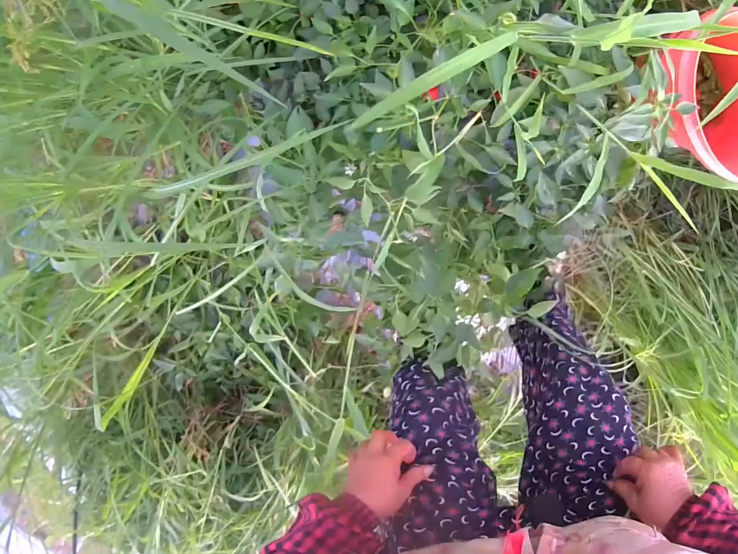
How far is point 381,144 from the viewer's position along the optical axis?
55.0 cm

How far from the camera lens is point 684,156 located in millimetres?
631

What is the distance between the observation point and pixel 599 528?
0.192 m

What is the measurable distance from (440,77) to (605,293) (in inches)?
23.12

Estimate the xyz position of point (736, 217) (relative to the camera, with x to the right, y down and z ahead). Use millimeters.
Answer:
(858, -142, 568)

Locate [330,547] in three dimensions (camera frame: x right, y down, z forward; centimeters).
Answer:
(-5.7, 27.3, 31.5)

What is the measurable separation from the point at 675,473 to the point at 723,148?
2.438 ft

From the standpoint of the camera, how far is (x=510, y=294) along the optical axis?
1.590 feet

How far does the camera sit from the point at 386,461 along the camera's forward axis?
1.337 ft

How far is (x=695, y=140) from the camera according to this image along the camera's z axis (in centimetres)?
38.7

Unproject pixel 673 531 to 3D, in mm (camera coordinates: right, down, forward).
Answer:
(287, 271, 222)

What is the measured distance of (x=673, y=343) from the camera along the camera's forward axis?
56.0cm

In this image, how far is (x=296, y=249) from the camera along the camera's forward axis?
67.7 centimetres

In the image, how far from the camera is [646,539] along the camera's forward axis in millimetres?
149
